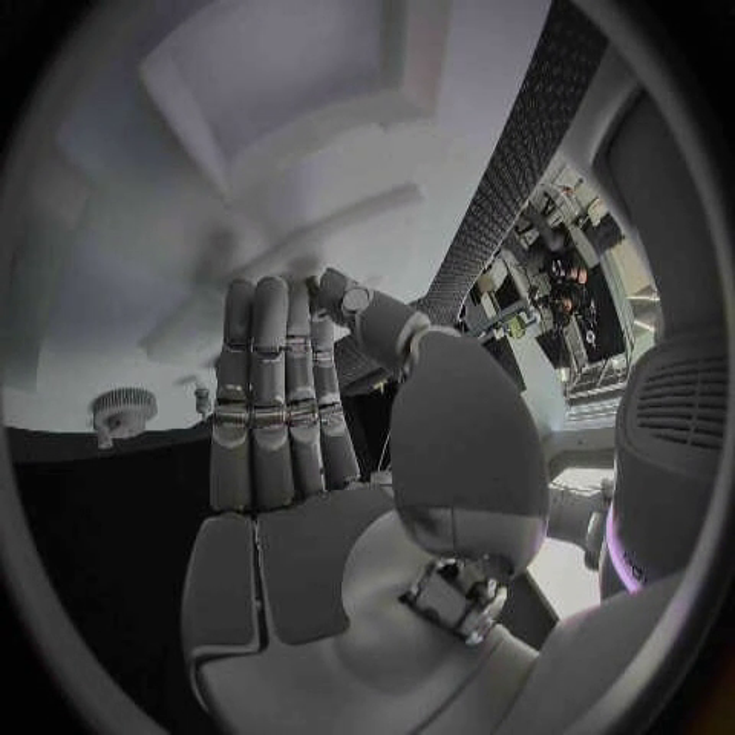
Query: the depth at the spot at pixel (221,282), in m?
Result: I'd say 0.088 m.
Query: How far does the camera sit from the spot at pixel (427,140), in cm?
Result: Estimated at 6.8 cm.
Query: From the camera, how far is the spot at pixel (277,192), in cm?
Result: 6.6 cm.
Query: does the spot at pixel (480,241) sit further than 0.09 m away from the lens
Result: yep
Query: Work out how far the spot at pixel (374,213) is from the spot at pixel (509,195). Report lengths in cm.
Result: Somewhere around 14.3 cm.
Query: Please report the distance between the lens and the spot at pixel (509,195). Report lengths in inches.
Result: Maybe 5.2 in.
